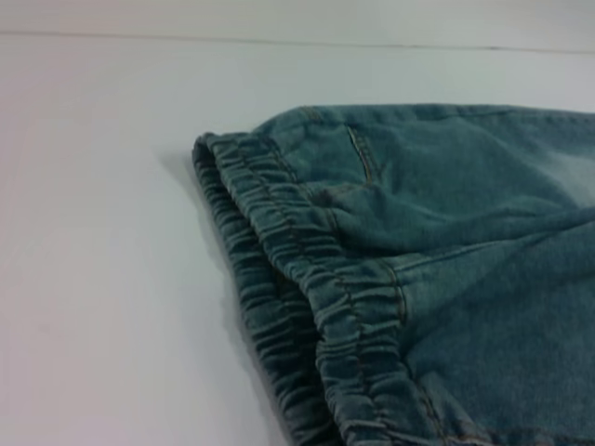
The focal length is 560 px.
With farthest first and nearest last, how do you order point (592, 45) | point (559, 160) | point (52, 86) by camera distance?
point (592, 45), point (559, 160), point (52, 86)

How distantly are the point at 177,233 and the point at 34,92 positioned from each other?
0.133 meters

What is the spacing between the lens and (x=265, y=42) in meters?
0.457

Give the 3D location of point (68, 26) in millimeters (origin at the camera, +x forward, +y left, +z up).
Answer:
(392, 153, 137)

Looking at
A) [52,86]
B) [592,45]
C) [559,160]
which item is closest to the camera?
[52,86]

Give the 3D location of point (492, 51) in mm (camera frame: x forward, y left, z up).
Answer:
(579, -203, 177)

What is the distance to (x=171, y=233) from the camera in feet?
0.944

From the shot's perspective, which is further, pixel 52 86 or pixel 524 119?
pixel 524 119

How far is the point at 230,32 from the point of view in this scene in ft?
1.483

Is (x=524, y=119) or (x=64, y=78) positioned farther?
(x=524, y=119)

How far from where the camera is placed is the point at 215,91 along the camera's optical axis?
1.251 feet

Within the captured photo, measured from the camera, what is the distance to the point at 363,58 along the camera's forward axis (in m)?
0.482

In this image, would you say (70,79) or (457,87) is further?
(457,87)

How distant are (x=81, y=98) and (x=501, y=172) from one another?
270mm

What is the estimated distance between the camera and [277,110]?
0.384 meters

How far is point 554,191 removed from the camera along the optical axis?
0.381 m

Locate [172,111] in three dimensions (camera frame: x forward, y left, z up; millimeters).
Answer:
(354, 74, 72)

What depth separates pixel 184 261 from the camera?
277 millimetres

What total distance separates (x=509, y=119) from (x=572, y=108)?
4.29 inches

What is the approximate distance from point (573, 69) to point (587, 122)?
5.88 inches

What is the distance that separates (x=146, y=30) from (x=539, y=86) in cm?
36.1

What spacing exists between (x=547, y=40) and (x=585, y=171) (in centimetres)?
30.7

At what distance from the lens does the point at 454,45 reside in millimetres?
564
